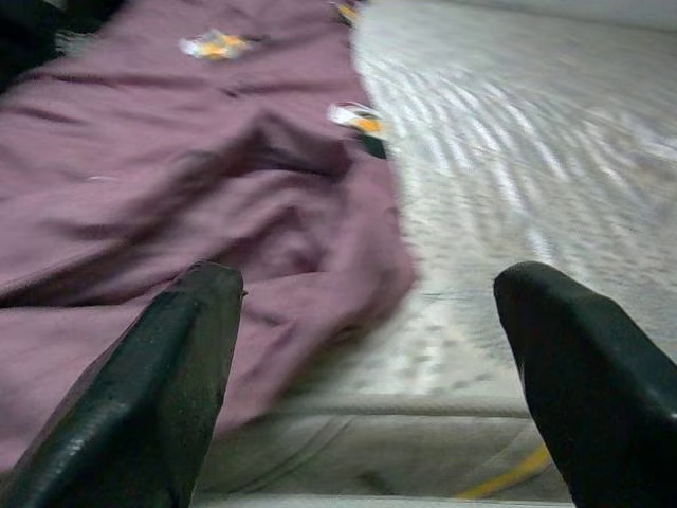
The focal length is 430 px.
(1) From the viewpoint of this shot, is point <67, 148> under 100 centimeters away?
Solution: Yes.
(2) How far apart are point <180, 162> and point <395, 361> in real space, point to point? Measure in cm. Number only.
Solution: 18.4
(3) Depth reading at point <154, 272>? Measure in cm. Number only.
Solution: 26.5
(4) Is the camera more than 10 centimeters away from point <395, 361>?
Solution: Yes.
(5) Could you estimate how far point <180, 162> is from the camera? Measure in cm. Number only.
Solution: 26.6
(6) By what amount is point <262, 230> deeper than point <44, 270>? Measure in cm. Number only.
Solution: 4.8
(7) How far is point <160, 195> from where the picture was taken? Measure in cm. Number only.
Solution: 26.3
